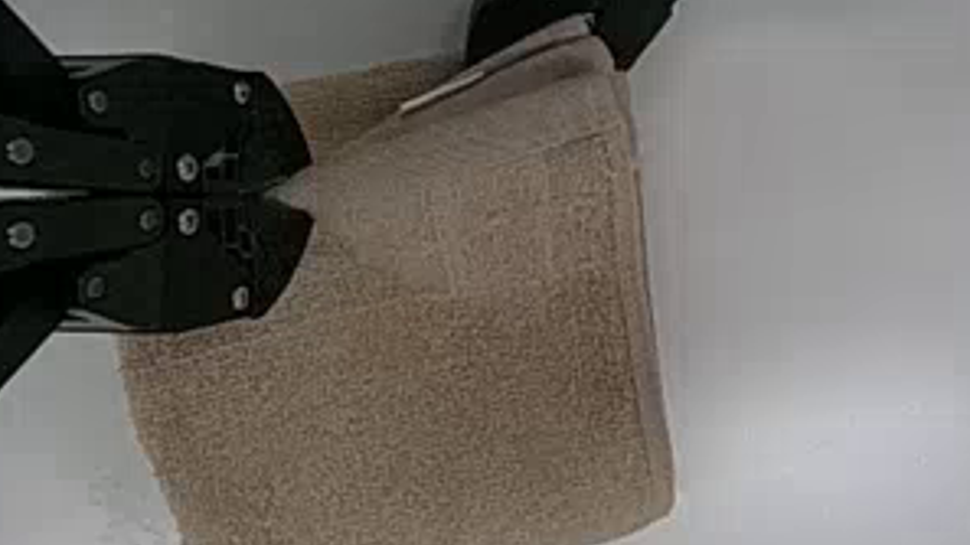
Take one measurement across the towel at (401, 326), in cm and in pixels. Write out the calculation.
Real span ≈ 16.4 cm
Edges: (129, 388), (645, 271)
Apparent span = √((645 − 129)² + (388 − 271)²) = 529 px
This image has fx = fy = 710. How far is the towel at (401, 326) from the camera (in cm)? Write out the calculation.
Distance from the camera = focal length × real span ÷ apparent span = 710 × 16.4 ÷ 529 = 22.0 cm
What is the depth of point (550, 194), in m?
0.223
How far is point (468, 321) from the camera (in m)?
0.234
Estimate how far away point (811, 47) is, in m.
0.295
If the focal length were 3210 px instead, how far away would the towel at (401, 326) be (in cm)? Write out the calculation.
Distance from the camera = focal length × real span ÷ apparent span = 3210 × 16.4 ÷ 529 = 99.5 cm
